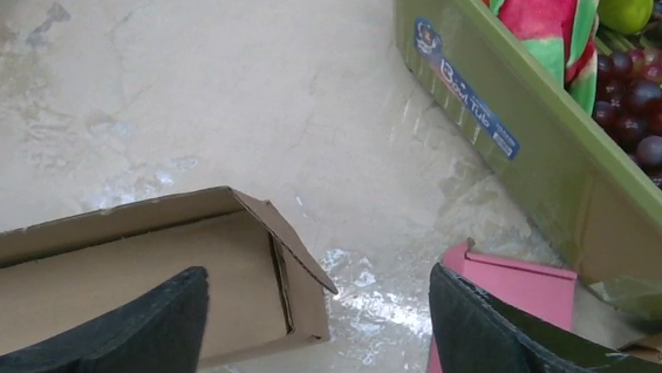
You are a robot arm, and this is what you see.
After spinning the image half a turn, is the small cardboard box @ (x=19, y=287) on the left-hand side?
no
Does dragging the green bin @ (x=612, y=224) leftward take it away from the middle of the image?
no
